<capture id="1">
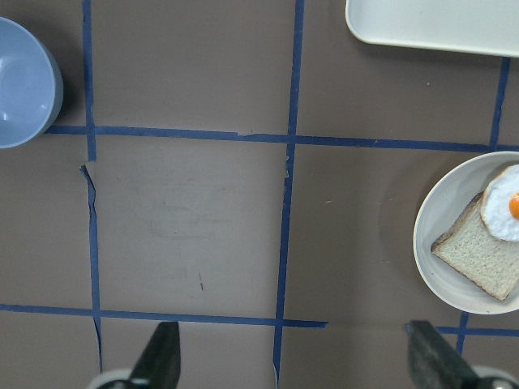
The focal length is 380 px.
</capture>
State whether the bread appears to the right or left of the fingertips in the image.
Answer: right
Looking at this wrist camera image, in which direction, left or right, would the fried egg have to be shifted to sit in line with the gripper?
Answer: left
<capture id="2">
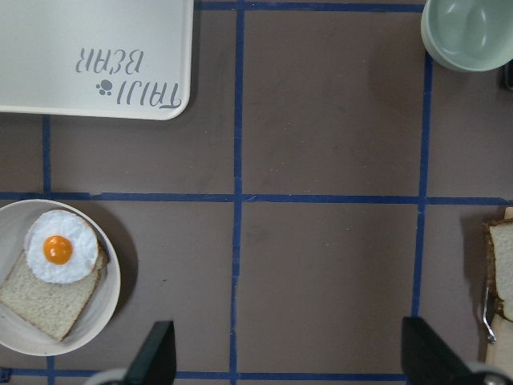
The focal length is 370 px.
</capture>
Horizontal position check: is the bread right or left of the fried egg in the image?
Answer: right
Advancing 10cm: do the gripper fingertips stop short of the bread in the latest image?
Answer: Yep
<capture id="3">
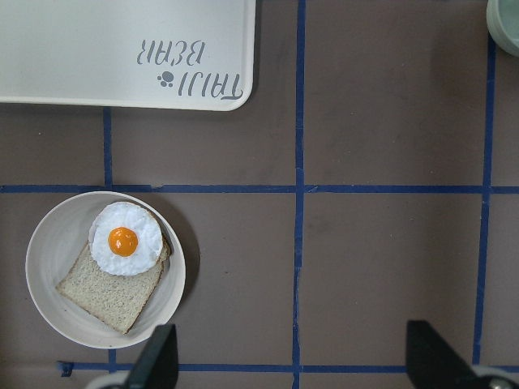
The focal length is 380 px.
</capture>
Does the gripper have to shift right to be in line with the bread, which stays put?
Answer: Nope
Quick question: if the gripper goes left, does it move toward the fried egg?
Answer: Yep
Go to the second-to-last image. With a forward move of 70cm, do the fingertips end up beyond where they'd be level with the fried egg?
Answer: Yep
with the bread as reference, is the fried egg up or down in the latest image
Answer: up
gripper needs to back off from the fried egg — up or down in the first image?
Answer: down
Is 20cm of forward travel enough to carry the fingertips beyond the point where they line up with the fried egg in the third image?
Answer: Nope
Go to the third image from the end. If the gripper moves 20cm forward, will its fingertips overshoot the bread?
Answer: Nope
